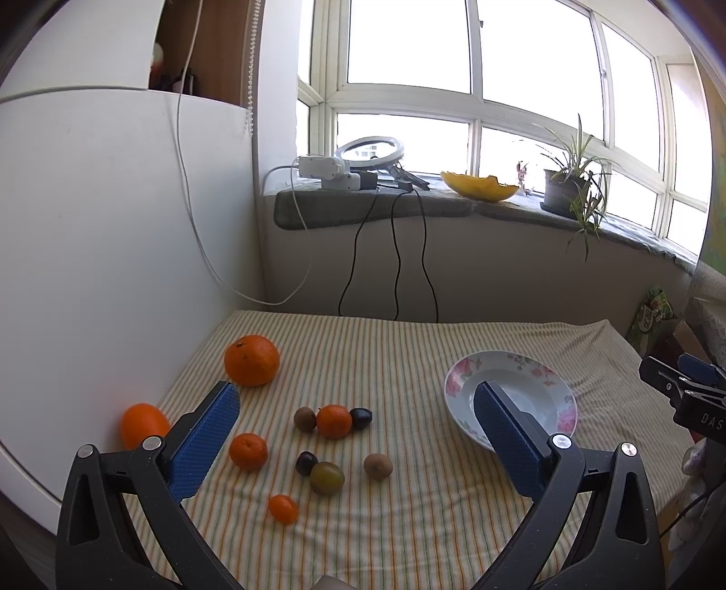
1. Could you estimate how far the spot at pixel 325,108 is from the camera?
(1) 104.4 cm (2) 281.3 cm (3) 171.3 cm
(1) 104.4 cm
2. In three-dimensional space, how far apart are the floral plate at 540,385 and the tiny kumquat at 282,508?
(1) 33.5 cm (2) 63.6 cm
(1) 33.5 cm
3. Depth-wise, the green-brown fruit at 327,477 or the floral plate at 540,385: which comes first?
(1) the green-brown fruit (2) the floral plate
(1) the green-brown fruit
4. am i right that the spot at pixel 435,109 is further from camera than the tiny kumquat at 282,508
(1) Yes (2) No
(1) Yes
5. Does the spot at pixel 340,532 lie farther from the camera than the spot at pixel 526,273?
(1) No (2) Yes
(1) No
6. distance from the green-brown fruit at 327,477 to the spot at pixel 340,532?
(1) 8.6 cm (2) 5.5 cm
(2) 5.5 cm
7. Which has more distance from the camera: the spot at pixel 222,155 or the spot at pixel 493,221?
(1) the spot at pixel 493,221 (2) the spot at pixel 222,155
(1) the spot at pixel 493,221
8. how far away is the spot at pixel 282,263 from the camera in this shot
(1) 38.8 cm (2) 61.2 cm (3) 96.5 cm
(2) 61.2 cm
